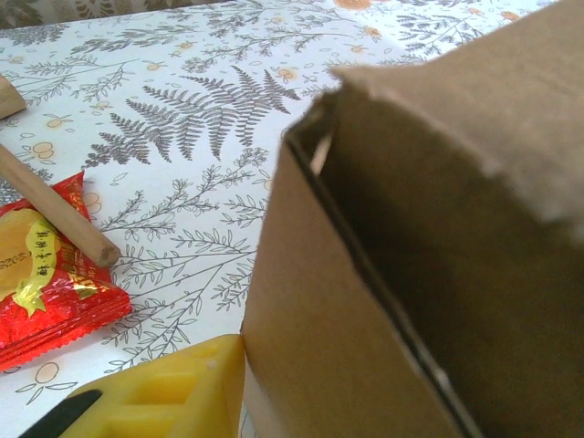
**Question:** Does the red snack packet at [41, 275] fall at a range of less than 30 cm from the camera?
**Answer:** yes

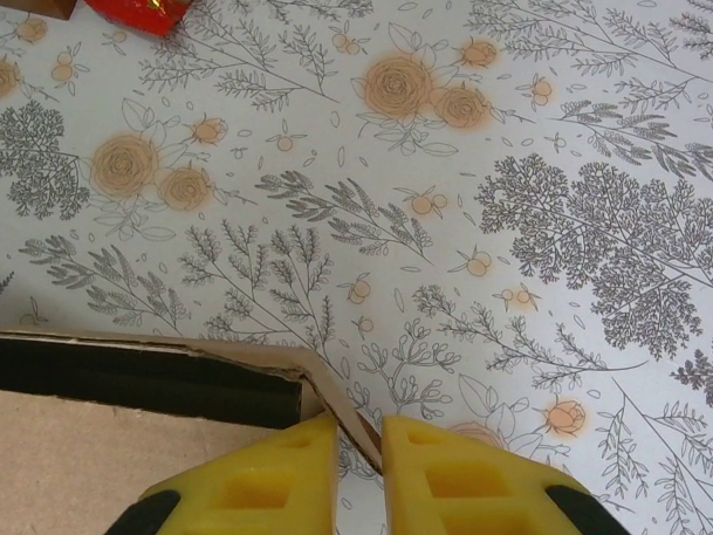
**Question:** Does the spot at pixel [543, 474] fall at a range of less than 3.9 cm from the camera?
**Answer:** no

